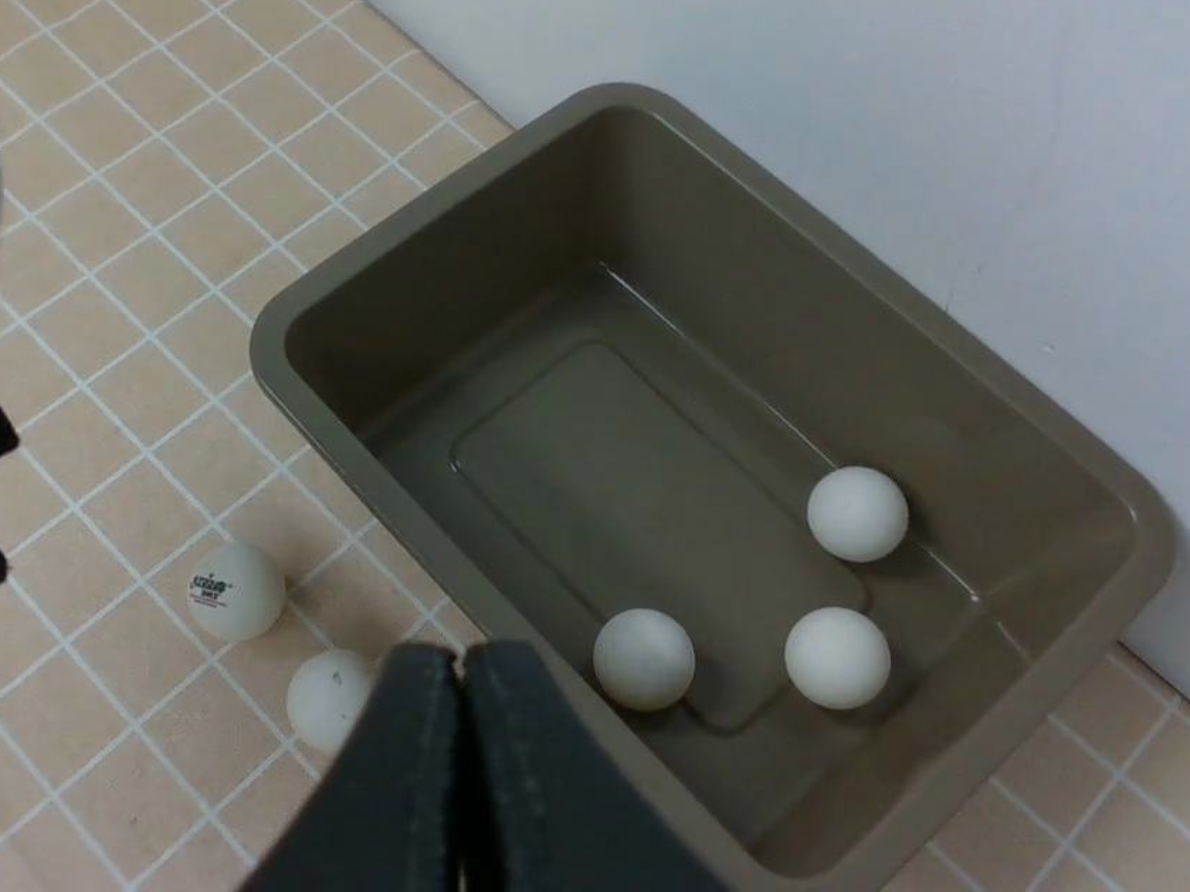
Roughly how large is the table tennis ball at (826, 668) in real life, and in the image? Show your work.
True size ≈ 3.9 cm
Edges: (802, 693), (872, 623)
Size in pixels = sqrt((872 - 802)^2 + (693 - 623)^2) = 99 px
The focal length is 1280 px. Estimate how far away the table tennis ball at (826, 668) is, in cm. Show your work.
Depth = focal length * true size / size in pixels = 1280 * 3.9 / 99 = 50.4 cm
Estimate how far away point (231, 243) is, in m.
0.640
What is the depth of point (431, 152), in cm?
67.1
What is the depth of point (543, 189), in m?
0.576
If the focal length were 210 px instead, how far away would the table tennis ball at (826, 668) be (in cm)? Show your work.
Depth = focal length * true size / size in pixels = 210 * 3.9 / 99 = 8.3 cm
